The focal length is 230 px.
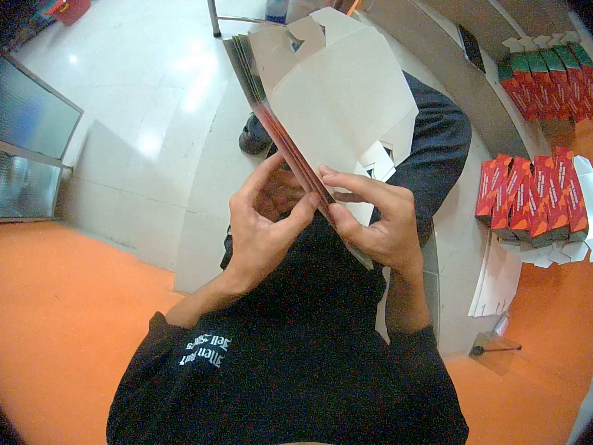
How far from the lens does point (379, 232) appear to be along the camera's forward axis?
20.0 cm

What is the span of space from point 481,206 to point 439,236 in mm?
180

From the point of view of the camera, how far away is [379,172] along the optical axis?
0.368 metres

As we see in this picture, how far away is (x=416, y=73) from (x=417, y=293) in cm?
58.2

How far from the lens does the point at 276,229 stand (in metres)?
0.190

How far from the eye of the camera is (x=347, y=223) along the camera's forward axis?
0.198 metres

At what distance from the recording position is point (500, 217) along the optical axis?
402mm

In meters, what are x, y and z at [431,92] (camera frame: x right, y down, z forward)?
(0.281, -0.273, 0.355)

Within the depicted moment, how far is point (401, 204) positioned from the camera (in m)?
0.182

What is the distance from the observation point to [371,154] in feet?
1.157

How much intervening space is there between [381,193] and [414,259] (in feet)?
0.292

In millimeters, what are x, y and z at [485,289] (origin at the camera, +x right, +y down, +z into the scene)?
(614, 216, 525)

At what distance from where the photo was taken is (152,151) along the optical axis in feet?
2.903

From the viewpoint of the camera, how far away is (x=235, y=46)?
0.115 meters

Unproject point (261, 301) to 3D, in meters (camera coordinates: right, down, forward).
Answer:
(-0.038, 0.087, 0.238)
